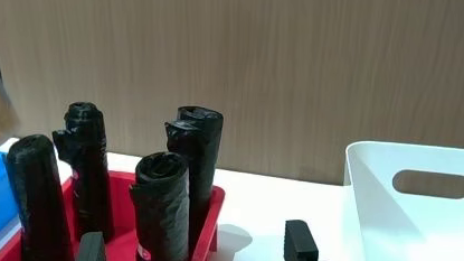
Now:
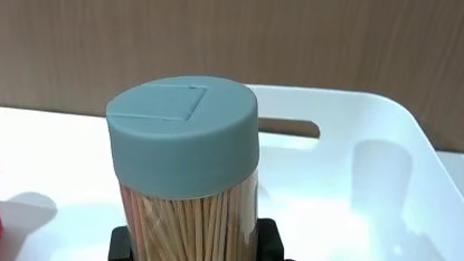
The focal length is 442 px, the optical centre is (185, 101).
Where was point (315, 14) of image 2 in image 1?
[457, 97]
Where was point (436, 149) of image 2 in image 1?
out of view
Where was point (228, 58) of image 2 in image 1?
[382, 131]
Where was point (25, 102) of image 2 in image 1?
hidden
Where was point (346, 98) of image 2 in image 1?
out of view
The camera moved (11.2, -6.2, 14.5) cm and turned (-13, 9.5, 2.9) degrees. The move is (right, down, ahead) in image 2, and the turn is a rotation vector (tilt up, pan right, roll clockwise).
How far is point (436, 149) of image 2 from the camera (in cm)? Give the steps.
In image 1: out of view, so can't triangulate
Depth by eye ≈ 47.6 cm
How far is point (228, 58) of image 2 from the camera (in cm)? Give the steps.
In image 1: (382, 131)
Lens distortion: small
Corrected for the turn = (382, 131) rotated by (13, -9.5, -2.9) degrees = (300, 23)
Shift in x = 300 - 228 = 72 px
Pixels from centre = 300 - 185 = 115 px
Depth = (focal length * move right - pixels from centre * move ahead) / shift = (442 * 11.2 - 115 * 14.5) / 72 = (4950.4 - 1667.5) / 72 = 3282.9 / 72 = 45.6 cm
